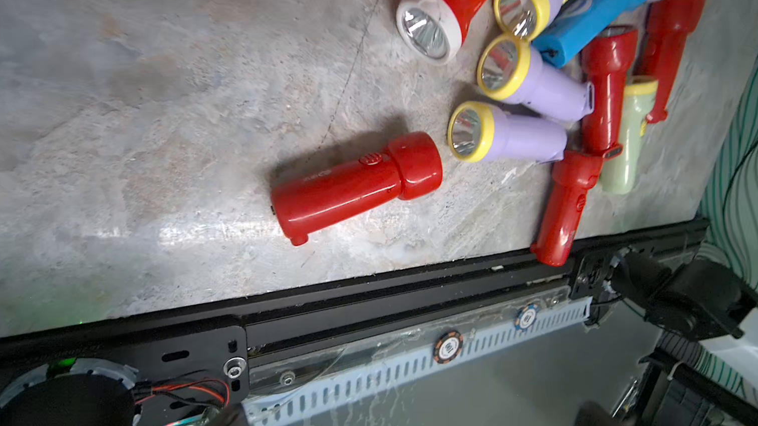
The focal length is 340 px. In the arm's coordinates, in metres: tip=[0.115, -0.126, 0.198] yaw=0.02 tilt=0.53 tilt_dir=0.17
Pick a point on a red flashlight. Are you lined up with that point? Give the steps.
Red flashlight: pixel (314, 201)
Where the gripper would land: (292, 222)
Gap right in the picture ≈ 0.016 m
Gap up in the picture ≈ 0.011 m
Picture right, in the arm's axes = (cos(yaw), sin(yaw)) = (cos(0.02), sin(0.02)) = (1.000, 0.020)
Picture up, in the arm's axes = (-sin(yaw), cos(yaw)) = (-0.020, 1.000)
Move = gap right * picture right + gap up * picture up = 0.016 * (1.000, 0.020) + 0.011 * (-0.020, 1.000) = (0.016, 0.011) m
New position = tip + move = (0.115, -0.126) + (0.016, 0.011) = (0.131, -0.115) m
Length of the move = sqrt(0.016^2 + 0.011^2) = 0.019 m
Lined up (within 0.02 m)? 0.019 < 0.02, so yes
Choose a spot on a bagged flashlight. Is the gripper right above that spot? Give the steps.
Bagged flashlight: pixel (488, 134)
Where the gripper would land: (292, 222)
Gap right in the picture ≈ 0.154 m
Gap up in the picture ≈ 0.042 m
Picture right, in the arm's axes = (cos(yaw), sin(yaw)) = (cos(0.02), sin(0.02)) = (1.000, 0.020)
Picture up, in the arm's axes = (-sin(yaw), cos(yaw)) = (-0.020, 1.000)
Move = gap right * picture right + gap up * picture up = 0.154 * (1.000, 0.020) + 0.042 * (-0.020, 1.000) = (0.153, 0.045) m
New position = tip + move = (0.115, -0.126) + (0.153, 0.045) = (0.268, -0.081) m
Length of the move = sqrt(0.153^2 + 0.045^2) = 0.159 m
Lined up (within 0.02 m)? 0.159 >= 0.02, so no
